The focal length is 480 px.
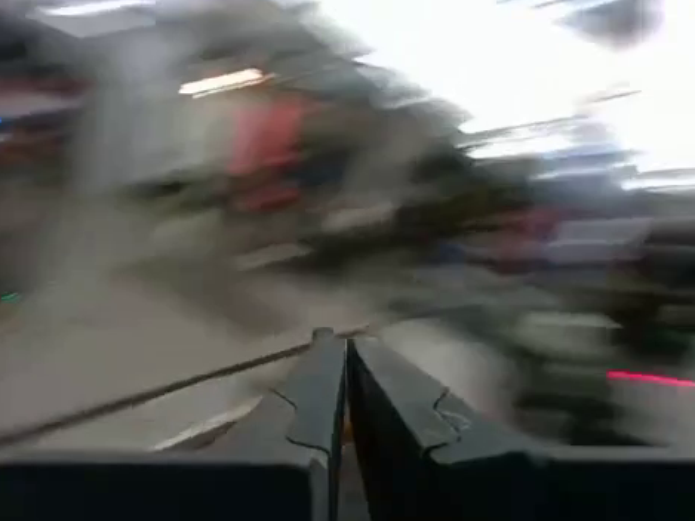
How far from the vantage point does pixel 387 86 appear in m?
2.36

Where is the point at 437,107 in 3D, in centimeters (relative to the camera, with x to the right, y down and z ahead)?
(42.2, -72.8, 233.6)

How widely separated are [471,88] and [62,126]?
183.7cm

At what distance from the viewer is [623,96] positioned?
216.3 centimetres

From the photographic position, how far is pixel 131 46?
202.1 cm

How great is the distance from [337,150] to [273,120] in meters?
0.34

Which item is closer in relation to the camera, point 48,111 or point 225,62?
point 48,111

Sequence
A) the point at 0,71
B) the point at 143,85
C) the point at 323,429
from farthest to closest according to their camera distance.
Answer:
the point at 143,85 → the point at 0,71 → the point at 323,429

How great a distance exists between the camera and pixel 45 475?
1.27 inches

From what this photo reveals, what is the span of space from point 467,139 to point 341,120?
602mm

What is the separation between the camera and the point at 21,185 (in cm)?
185.0

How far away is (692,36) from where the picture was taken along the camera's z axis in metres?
2.11

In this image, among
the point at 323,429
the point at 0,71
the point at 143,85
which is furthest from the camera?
the point at 143,85

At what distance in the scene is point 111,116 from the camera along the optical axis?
79.69 inches

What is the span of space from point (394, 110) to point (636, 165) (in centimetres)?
106.3

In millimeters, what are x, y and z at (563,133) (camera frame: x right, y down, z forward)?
(945, -558, 2211)

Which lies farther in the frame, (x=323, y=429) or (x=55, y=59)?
(x=55, y=59)

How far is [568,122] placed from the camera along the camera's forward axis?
2211mm

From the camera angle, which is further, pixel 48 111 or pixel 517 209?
pixel 517 209

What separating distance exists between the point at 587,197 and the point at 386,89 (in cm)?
103.0

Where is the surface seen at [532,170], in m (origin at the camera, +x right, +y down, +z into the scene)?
(0.816, -0.398, 2.221)

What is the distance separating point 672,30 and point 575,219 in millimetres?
874

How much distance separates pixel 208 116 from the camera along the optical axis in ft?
7.36
